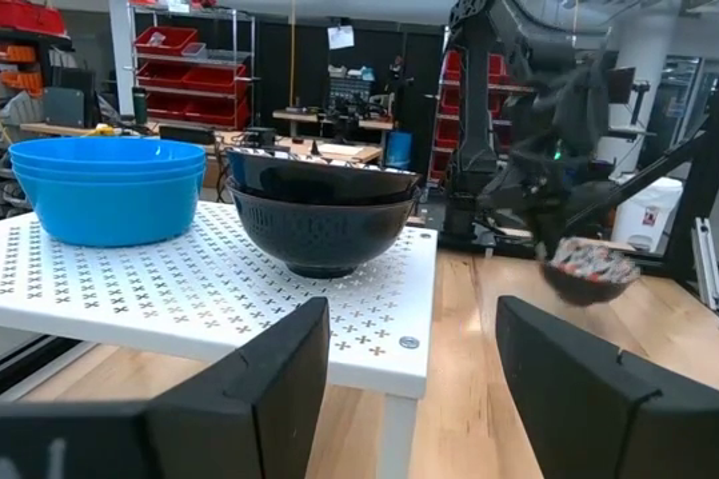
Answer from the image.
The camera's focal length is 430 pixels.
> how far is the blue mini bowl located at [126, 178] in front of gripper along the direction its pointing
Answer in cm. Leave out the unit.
16.4
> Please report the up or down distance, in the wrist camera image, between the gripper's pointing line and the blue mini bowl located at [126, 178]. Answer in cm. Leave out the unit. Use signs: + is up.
0.4
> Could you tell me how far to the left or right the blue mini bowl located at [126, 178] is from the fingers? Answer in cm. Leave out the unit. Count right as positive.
-16.5
